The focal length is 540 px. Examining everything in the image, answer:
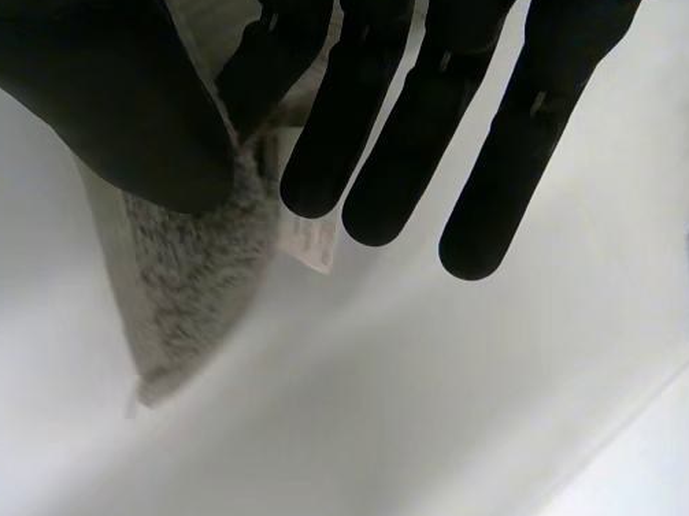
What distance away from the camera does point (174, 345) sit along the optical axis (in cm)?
17.9

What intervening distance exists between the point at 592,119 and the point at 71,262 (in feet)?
0.782

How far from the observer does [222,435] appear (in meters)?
0.190

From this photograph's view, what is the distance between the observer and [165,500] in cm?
18.3

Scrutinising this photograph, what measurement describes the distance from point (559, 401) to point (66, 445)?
211 millimetres

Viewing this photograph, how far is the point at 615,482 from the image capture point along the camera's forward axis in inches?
10.92

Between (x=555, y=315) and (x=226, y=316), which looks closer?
(x=226, y=316)

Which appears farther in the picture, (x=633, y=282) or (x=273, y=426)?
(x=633, y=282)

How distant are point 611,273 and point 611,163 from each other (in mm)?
53

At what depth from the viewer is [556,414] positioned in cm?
25.8

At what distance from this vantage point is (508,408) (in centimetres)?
24.6

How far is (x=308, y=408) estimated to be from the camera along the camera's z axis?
204mm

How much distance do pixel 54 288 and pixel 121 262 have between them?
2.3 centimetres

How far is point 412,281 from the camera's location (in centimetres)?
22.4

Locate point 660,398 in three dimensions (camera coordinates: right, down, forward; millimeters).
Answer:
(162, 73, 287)

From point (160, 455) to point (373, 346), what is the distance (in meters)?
0.088

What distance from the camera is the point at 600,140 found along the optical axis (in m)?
0.268

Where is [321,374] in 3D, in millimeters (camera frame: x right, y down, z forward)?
(-9, 44, 206)

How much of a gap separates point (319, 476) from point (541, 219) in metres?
0.149

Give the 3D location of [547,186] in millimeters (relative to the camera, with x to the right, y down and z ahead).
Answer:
(92, -33, 253)
